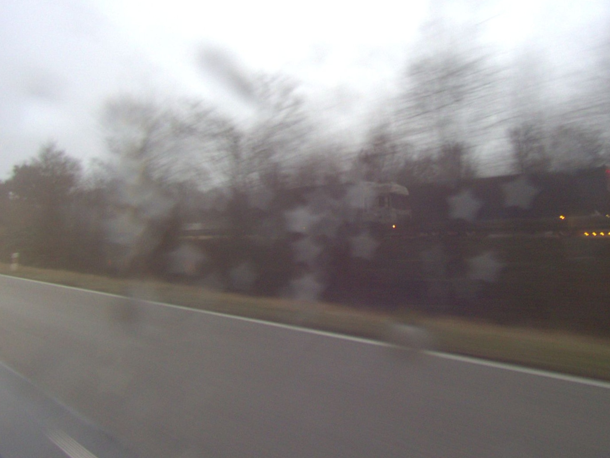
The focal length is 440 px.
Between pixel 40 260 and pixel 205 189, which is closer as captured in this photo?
pixel 205 189

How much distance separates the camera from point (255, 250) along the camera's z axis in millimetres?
14970

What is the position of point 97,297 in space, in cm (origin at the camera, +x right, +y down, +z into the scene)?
(-557, 179, 1226)

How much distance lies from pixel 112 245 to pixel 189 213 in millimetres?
7618

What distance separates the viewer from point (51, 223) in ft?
95.3

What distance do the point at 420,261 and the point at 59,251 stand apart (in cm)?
2435

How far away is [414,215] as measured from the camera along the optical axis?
10.7 metres

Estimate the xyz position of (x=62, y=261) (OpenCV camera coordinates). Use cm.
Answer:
(-1430, 187, 2709)

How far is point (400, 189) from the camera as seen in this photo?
1174 centimetres

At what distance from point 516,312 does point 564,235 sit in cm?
222

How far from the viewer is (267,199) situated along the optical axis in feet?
55.5

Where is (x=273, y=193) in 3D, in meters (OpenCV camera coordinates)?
(-1.11, -1.24, 15.91)

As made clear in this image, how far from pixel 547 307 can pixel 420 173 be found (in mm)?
3994

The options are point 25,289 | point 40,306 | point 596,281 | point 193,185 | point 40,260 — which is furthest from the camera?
point 40,260

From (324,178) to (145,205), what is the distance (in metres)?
10.8

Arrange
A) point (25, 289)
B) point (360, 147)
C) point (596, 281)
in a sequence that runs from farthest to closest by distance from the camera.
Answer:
point (25, 289), point (360, 147), point (596, 281)

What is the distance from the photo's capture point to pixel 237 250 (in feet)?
50.9

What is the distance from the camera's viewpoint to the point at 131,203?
21881 millimetres

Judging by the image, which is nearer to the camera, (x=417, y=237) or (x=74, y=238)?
(x=417, y=237)

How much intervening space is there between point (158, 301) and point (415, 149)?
746 cm

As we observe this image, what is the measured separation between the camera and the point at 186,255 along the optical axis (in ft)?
56.5

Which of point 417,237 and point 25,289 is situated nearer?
point 417,237

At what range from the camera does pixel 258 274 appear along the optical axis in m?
14.5
